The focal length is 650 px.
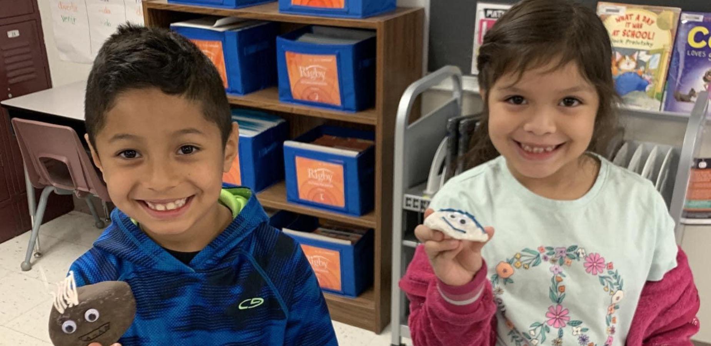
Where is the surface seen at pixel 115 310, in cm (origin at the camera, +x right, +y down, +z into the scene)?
(-34, 20, 93)

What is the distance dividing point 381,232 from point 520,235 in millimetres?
1329

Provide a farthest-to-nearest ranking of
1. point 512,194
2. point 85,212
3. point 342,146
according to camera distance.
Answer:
point 85,212 → point 342,146 → point 512,194

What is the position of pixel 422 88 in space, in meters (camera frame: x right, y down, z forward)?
(0.22, -0.28, 2.15)

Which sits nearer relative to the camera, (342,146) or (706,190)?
(706,190)

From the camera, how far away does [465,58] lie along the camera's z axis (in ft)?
7.95

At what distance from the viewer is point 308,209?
2559mm

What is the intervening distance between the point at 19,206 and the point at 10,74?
716 mm

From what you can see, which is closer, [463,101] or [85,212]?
[463,101]

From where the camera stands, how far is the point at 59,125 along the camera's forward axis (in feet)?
8.84

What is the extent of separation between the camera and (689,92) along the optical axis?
211 centimetres

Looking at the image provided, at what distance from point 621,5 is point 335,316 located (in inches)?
63.5

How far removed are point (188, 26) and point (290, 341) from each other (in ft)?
5.51

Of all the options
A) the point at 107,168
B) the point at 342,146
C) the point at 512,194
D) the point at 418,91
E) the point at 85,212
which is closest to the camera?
the point at 107,168

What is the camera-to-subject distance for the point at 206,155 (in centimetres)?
103

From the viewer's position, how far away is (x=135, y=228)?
108cm

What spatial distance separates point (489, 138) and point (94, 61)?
0.79 m

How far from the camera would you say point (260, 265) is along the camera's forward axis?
3.69ft

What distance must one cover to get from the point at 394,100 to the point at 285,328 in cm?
137

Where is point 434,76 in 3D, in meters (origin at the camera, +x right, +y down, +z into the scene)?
(0.27, -0.32, 2.19)

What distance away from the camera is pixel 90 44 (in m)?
3.30

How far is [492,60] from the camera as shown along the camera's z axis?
3.77ft

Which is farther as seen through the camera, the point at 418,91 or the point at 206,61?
the point at 418,91
